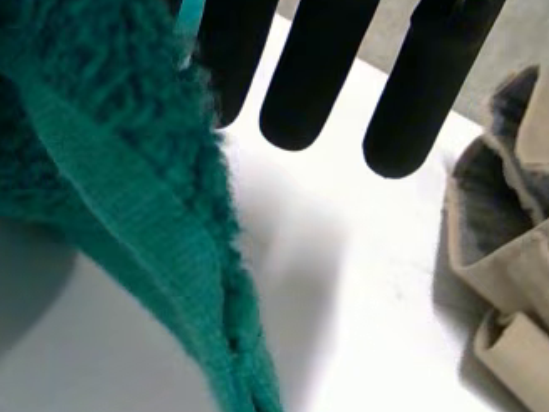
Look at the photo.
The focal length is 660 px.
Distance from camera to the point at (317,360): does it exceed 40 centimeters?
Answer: No.
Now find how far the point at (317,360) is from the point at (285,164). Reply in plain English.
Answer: Straight line: 10.9 centimeters.
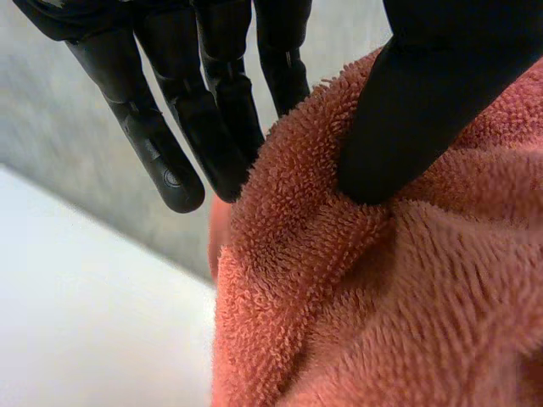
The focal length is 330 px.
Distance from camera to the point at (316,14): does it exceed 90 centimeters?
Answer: No.
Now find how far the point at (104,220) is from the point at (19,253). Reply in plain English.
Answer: Straight line: 13.5 centimeters.
